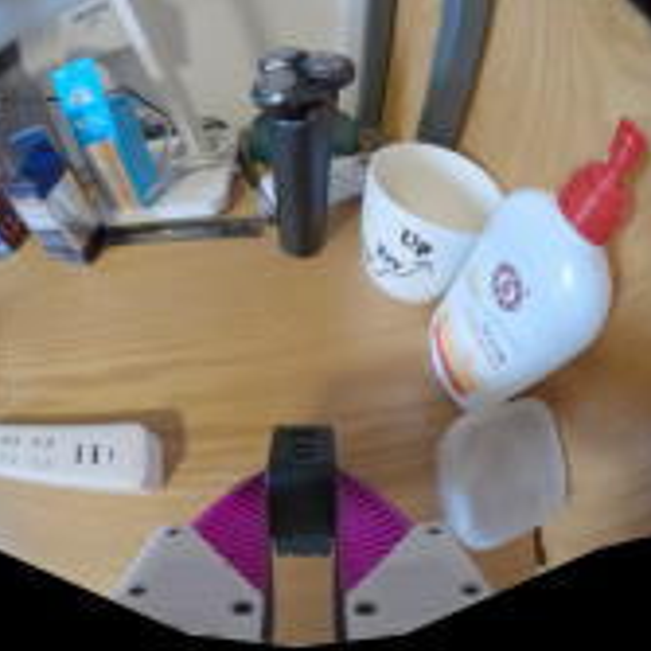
Question: Which one's nearer, the surface at (356, 130) or the surface at (282, 76)?
A. the surface at (356, 130)
B. the surface at (282, 76)
Answer: B

Question: Depth of the surface at (13, 263) from the viewer?
A. 27.0 centimetres
B. 12.8 centimetres
Answer: A

Question: farther from camera: the surface at (239, 590) than the surface at (481, 430)?
A. No
B. Yes
Answer: A

Question: Depth order question: does the surface at (153, 173) come after the surface at (325, 83) going away from the camera?
A. Yes
B. No
Answer: A

